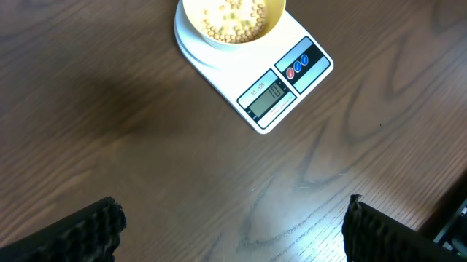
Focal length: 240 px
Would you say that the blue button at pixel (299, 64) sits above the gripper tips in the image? Yes.
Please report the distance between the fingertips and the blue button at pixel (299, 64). I'd put it at 0.287 metres.
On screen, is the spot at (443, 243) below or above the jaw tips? The spot at (443, 243) appears below the jaw tips in the photo.
